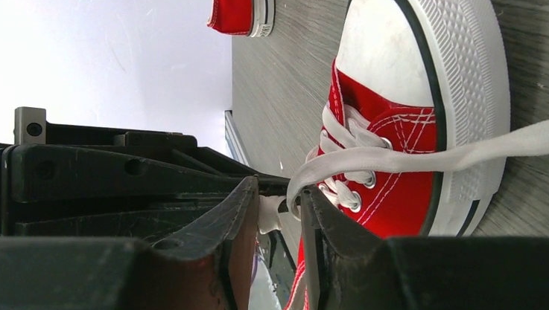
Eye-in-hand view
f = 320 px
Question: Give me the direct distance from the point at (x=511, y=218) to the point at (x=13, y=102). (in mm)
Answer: 791 mm or so.

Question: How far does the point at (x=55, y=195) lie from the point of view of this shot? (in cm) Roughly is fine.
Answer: Its depth is about 13 cm.

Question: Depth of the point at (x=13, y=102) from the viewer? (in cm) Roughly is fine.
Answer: About 63 cm from the camera.

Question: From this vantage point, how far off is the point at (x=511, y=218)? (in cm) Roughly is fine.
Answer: Approximately 13 cm.

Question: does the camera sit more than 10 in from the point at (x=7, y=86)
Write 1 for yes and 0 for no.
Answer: 1

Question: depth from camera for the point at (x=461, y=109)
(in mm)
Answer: About 105 mm from the camera.

